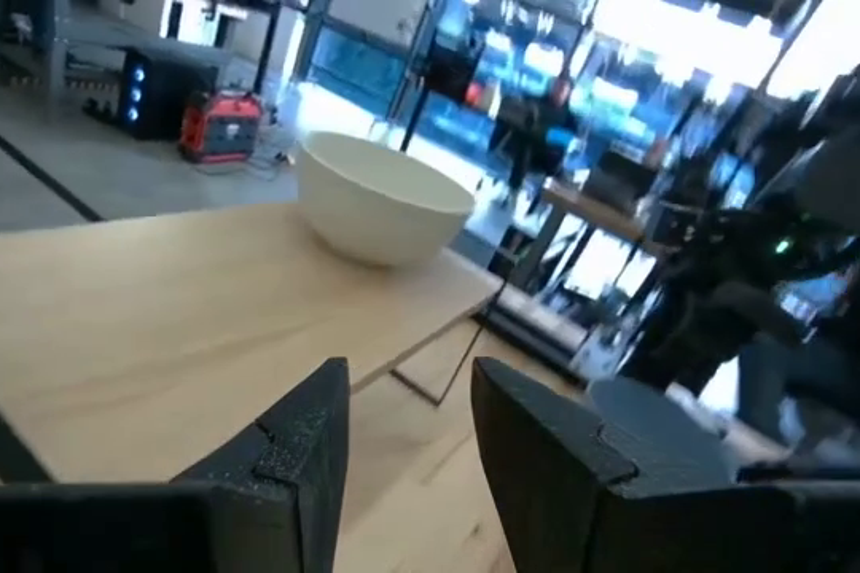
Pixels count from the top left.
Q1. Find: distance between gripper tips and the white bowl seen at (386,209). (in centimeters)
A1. Something like 26 centimeters.

